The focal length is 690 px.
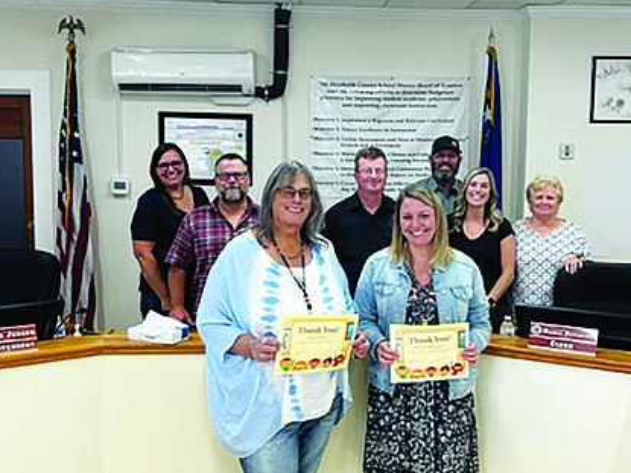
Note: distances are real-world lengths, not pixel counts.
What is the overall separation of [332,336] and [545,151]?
2.94 m

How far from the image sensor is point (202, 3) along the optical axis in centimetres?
431

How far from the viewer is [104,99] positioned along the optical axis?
174 inches

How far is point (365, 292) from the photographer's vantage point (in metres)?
2.21

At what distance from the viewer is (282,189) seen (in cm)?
201

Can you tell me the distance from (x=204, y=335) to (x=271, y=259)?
0.97ft

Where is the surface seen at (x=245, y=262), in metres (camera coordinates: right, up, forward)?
(-0.20, -0.07, 1.99)

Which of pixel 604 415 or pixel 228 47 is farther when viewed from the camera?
pixel 228 47

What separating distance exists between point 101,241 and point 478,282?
9.87ft

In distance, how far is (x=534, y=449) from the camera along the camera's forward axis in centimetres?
235

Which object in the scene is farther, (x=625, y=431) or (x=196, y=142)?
(x=196, y=142)

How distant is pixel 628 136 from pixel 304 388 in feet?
10.9

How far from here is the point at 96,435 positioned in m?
2.37

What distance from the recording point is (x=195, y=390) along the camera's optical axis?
2374 millimetres

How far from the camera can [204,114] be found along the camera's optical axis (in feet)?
14.5

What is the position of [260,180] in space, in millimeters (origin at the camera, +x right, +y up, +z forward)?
(-358, 370, 4559)

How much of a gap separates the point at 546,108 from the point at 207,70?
7.04ft

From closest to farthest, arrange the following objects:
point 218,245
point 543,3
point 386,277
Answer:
point 386,277 → point 218,245 → point 543,3

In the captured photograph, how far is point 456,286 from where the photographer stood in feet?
6.96

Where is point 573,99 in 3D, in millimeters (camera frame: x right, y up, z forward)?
(1640, 869, 4370)

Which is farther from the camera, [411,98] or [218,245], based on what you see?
[411,98]

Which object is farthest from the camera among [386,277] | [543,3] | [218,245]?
[543,3]

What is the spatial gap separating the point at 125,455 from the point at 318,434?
28.5 inches
